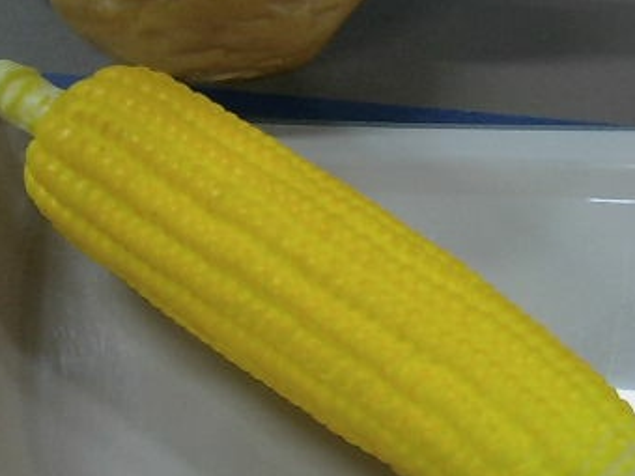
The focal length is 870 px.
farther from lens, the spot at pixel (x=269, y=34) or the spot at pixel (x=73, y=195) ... The spot at pixel (x=269, y=34)
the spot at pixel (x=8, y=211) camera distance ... 23.9 cm
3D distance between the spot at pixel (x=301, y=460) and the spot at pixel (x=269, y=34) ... 11.3 cm
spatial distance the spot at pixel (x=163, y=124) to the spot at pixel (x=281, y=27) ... 5.3 cm
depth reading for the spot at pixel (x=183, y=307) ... 19.1 cm
